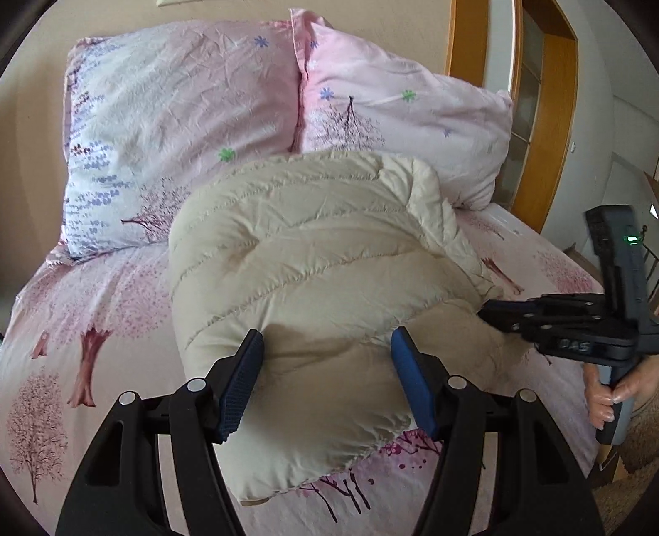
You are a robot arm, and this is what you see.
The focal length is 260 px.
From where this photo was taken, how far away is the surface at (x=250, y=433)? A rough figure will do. 9 centimetres.
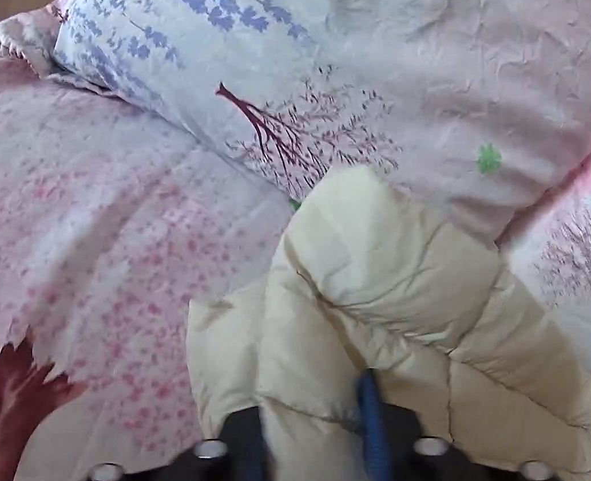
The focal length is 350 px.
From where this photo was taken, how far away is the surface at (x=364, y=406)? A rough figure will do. 10 centimetres.
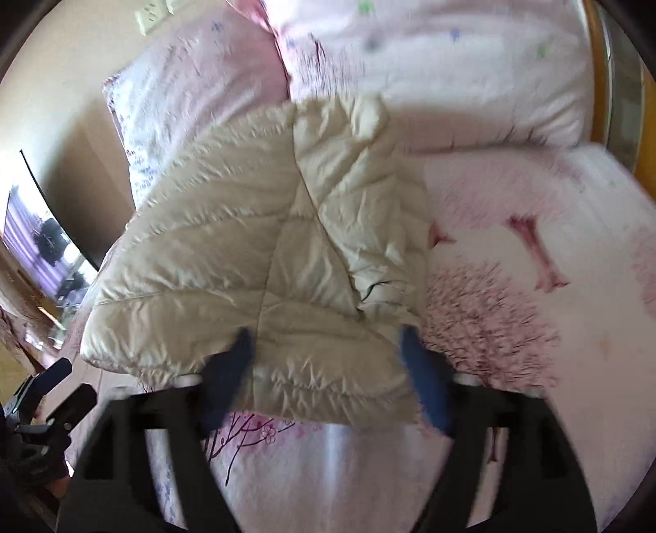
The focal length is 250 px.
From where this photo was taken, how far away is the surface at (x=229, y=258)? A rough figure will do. 15 centimetres.
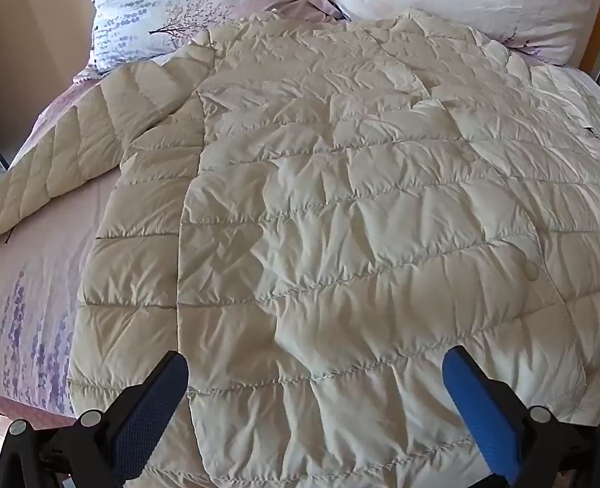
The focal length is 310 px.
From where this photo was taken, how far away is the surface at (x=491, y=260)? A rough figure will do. 14 centimetres.
